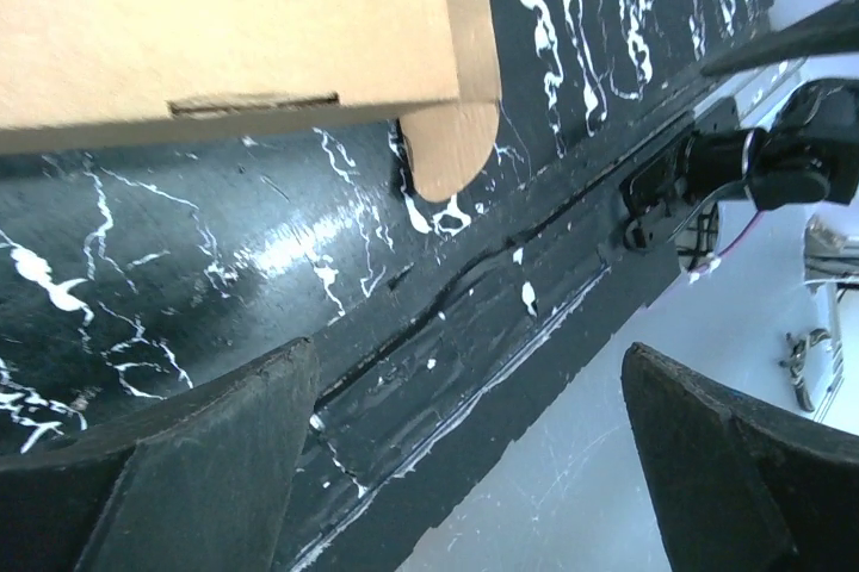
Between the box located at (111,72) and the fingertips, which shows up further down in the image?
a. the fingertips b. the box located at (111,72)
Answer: a
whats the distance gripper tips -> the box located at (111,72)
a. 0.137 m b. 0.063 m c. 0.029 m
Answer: a
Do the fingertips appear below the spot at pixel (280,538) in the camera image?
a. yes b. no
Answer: b
